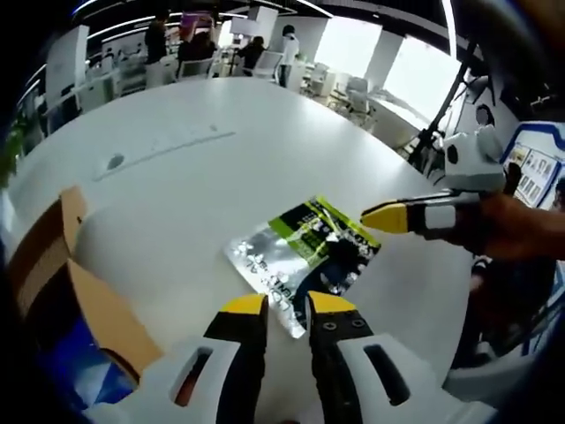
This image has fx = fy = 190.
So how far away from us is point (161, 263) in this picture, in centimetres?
About 15.1 centimetres.
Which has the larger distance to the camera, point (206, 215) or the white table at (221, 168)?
The white table at (221, 168) lies farther out.
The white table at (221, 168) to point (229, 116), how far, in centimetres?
Roughly 20.8 centimetres.
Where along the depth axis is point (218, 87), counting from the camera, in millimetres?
Approximately 550 millimetres.
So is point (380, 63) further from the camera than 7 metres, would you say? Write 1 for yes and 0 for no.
0
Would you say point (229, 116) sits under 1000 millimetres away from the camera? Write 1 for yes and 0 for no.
1
